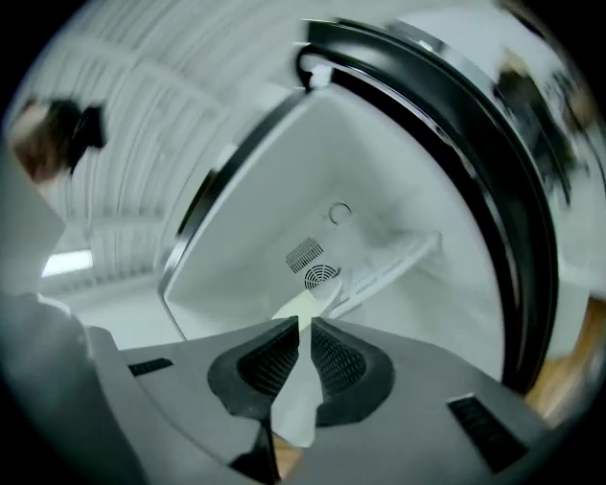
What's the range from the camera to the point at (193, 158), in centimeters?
152.5 cm.
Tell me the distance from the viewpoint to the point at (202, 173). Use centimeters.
I'd say 173.0 cm.
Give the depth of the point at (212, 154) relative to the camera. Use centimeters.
The point at (212, 154) sits about 163.8 cm away.
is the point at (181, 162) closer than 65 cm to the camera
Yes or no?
no
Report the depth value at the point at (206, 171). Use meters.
About 1.758 m from the camera.
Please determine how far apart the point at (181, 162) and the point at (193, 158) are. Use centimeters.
I get 23.4 cm.
